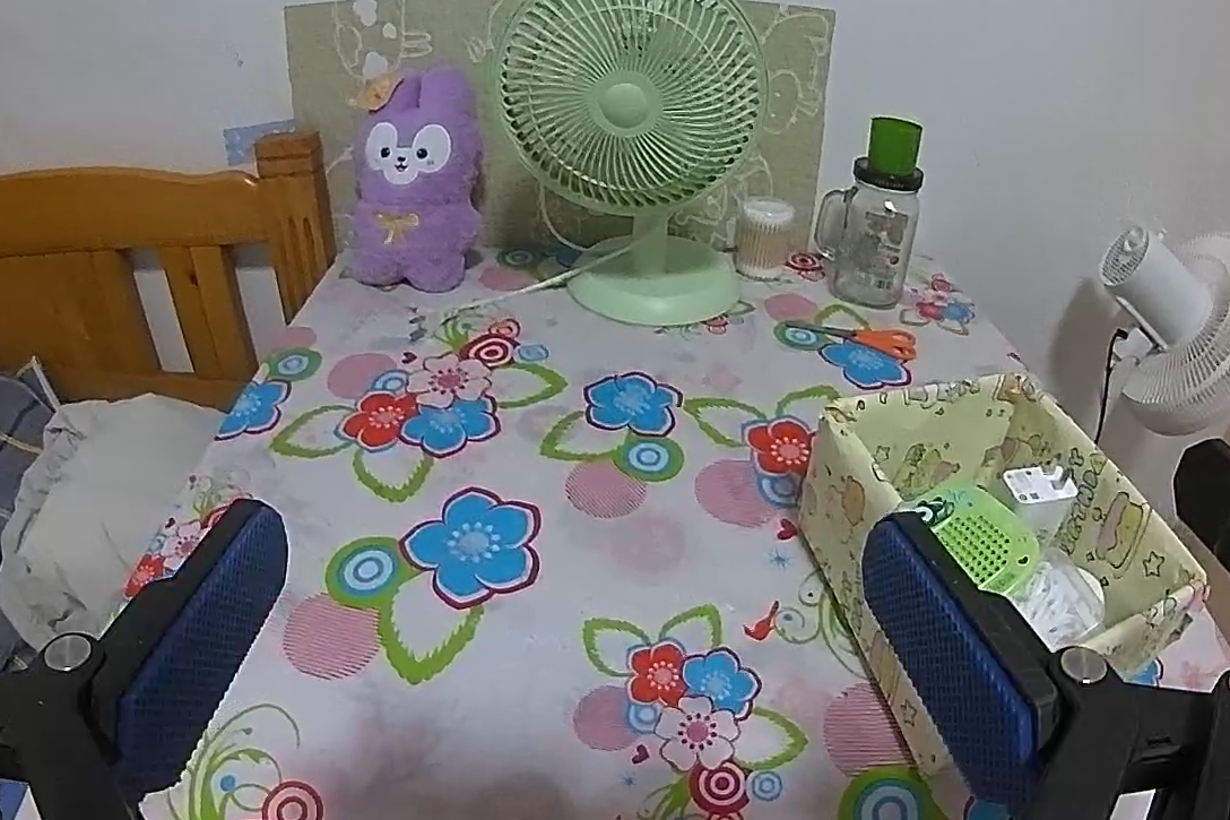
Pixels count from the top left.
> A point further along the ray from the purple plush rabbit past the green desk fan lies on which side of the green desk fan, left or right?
right
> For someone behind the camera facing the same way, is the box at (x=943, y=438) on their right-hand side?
yes
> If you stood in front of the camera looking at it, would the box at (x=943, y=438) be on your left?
yes
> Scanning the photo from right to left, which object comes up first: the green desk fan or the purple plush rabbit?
the green desk fan
